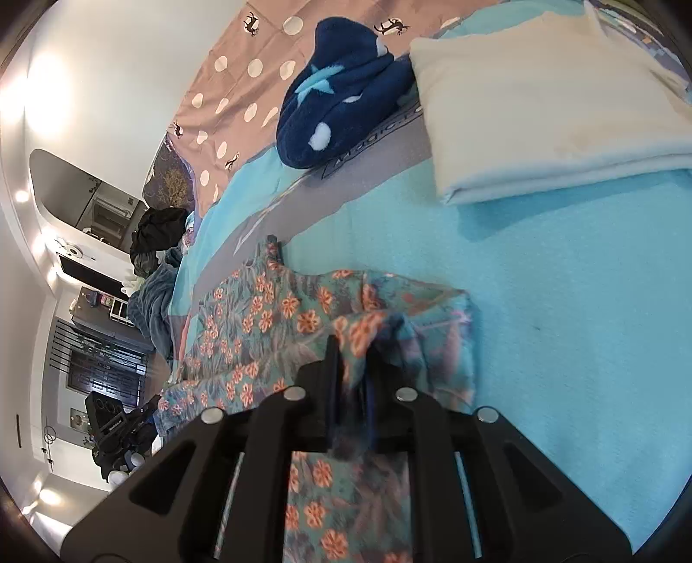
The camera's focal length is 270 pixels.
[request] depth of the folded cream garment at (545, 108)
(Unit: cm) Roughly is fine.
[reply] 9
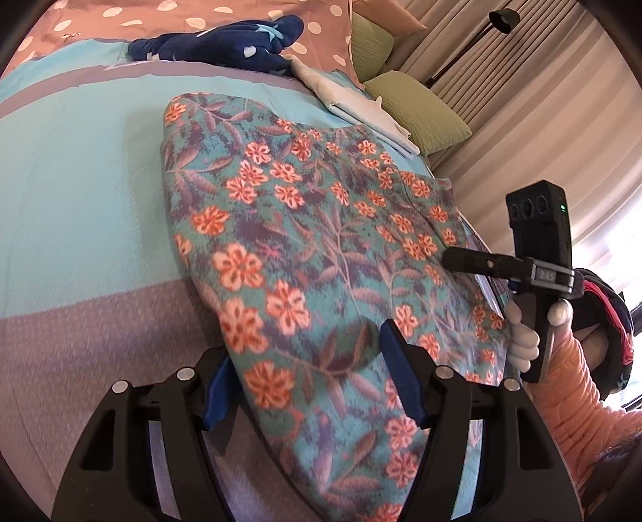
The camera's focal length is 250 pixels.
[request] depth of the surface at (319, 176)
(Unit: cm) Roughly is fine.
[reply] 16
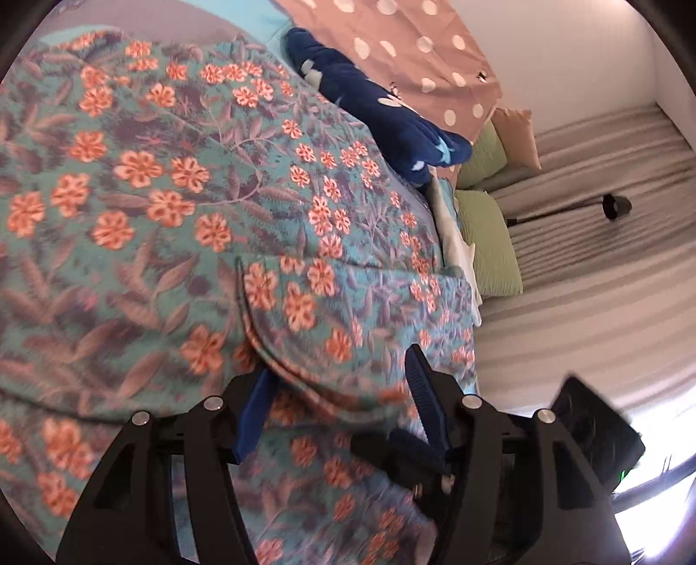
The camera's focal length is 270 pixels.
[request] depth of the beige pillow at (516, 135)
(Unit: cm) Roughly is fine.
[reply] 99
